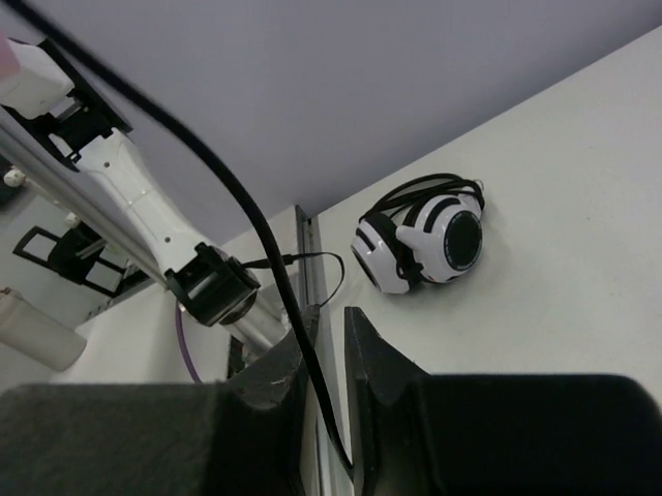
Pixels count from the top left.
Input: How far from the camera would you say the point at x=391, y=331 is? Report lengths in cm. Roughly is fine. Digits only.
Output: 47
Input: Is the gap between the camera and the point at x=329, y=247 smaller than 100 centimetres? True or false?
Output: True.
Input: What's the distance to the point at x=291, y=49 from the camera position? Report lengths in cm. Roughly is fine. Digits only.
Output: 61
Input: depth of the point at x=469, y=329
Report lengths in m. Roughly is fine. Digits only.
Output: 0.42
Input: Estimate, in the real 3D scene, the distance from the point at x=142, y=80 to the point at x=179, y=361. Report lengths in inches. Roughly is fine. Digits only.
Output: 17
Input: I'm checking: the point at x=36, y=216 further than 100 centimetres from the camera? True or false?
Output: True.
